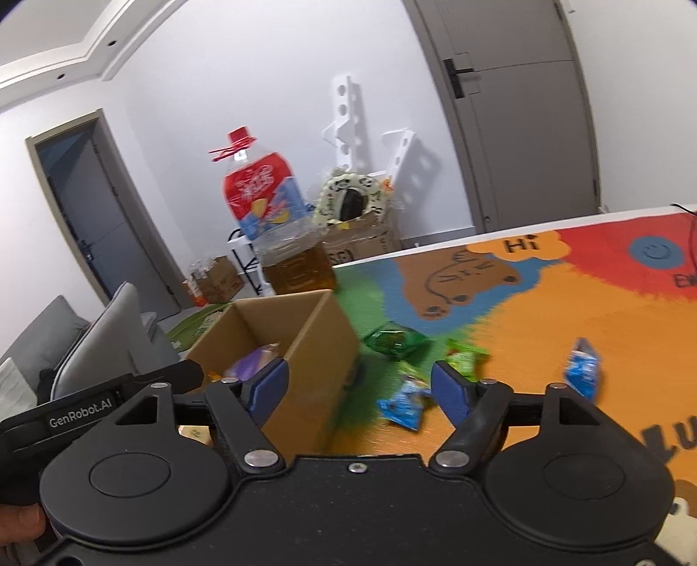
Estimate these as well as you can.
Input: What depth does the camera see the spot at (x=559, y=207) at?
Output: Its depth is about 64 inches.
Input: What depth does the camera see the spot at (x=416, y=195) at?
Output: Its depth is about 73 inches.
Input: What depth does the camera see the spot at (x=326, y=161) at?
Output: Its depth is about 73 inches.
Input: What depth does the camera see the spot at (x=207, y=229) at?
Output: Its depth is about 95 inches.
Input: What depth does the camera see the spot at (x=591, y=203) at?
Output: Its depth is about 61 inches.
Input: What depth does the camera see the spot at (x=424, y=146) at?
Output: Its depth is about 66 inches.
